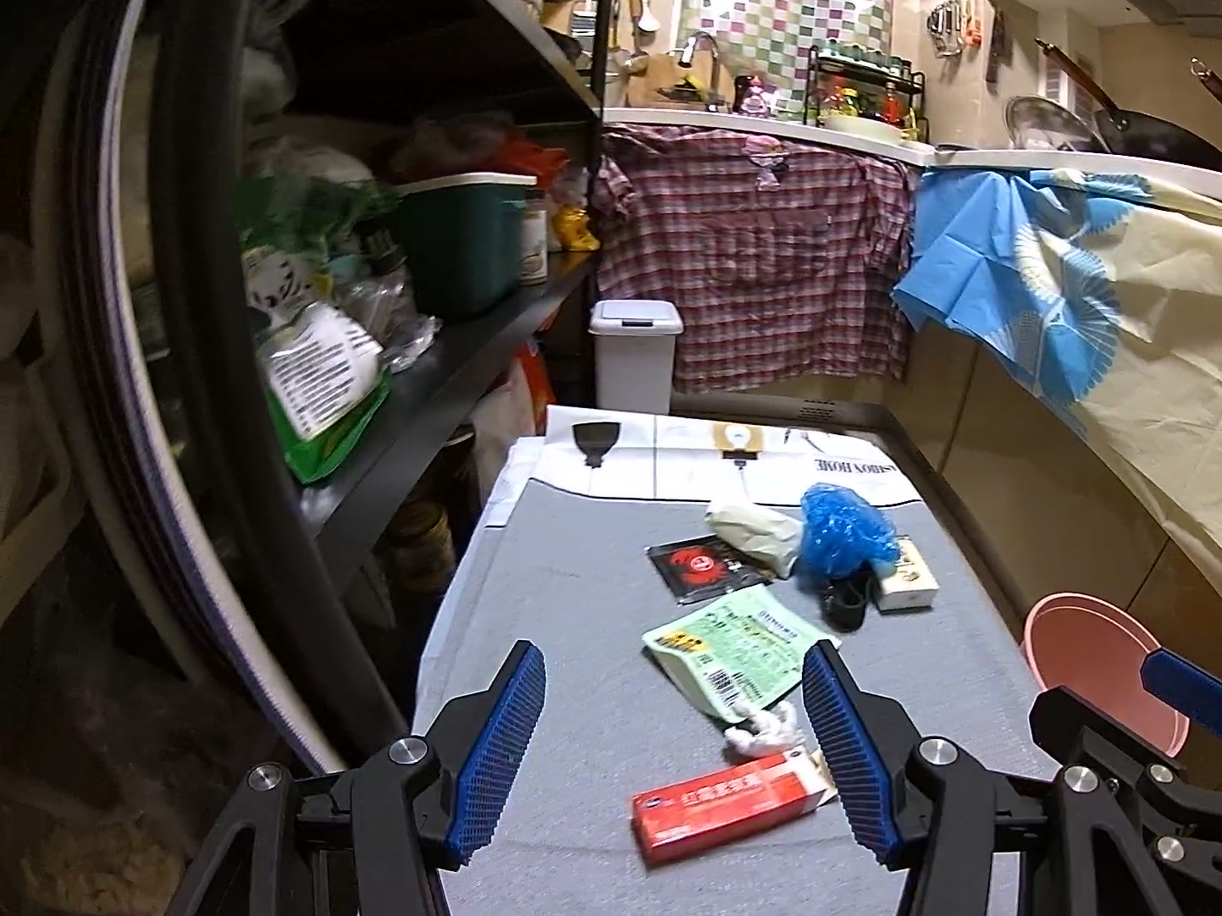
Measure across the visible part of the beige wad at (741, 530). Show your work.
Physical size ≈ 8.5 cm
Edges: (704, 516), (798, 552)
Size in pixels = √((798 − 704)² + (552 − 516)²) = 101 px
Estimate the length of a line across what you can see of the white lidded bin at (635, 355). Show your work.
Physical size ≈ 17.5 cm
Edges: (593, 351), (674, 359)
Size in pixels = √((674 − 593)² + (359 − 351)²) = 81 px
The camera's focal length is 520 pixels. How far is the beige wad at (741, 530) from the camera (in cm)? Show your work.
Depth = focal length × physical size ÷ size in pixels = 520 × 8.5 ÷ 101 = 43.8 cm
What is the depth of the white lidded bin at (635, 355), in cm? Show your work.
Depth = focal length × physical size ÷ size in pixels = 520 × 17.5 ÷ 81 = 112.3 cm
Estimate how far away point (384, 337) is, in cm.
35.7
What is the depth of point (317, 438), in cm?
24.7
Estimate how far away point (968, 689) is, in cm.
33.7
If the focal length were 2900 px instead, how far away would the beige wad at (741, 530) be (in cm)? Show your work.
Depth = focal length × physical size ÷ size in pixels = 2900 × 8.5 ÷ 101 = 244.1 cm
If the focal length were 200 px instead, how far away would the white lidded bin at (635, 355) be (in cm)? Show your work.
Depth = focal length × physical size ÷ size in pixels = 200 × 17.5 ÷ 81 = 43.2 cm
